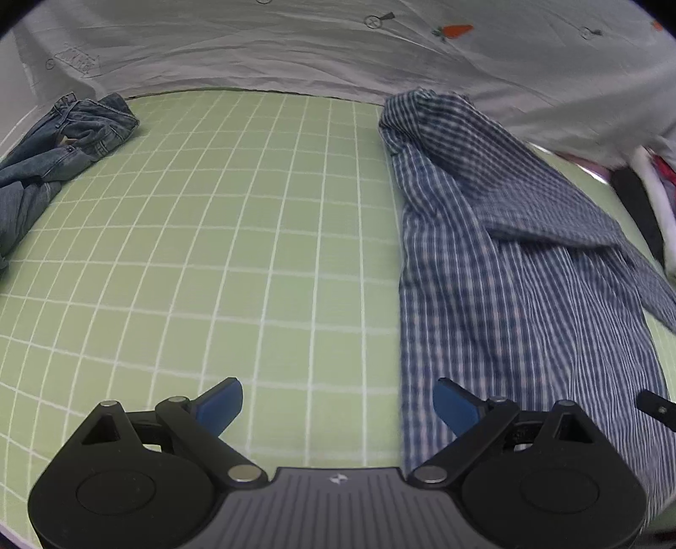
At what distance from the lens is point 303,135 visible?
14.93 inches

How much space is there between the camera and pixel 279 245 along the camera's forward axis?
0.892 ft

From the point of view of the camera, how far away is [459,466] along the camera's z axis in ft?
0.198

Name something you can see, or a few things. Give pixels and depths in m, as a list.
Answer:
- grey quilt (296, 51): 0.423 m

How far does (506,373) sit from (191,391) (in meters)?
0.234

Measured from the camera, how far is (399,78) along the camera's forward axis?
0.459 meters

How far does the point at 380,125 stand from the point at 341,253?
10.23 inches

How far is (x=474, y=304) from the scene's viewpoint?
0.812 feet

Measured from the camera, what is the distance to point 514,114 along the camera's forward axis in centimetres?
47.9

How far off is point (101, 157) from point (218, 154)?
194mm

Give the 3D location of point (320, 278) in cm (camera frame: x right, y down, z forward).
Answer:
(-1.2, -1.9, 25.9)

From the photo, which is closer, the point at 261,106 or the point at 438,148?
the point at 438,148

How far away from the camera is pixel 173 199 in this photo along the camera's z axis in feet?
0.948

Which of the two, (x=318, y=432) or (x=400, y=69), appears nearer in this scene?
(x=318, y=432)

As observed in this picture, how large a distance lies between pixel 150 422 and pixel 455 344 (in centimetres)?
21.2

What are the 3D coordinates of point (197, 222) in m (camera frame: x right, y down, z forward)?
(-0.132, -0.076, 0.275)

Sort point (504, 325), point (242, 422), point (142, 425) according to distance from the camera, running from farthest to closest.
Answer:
point (504, 325) → point (242, 422) → point (142, 425)

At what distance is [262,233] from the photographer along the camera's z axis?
277 millimetres
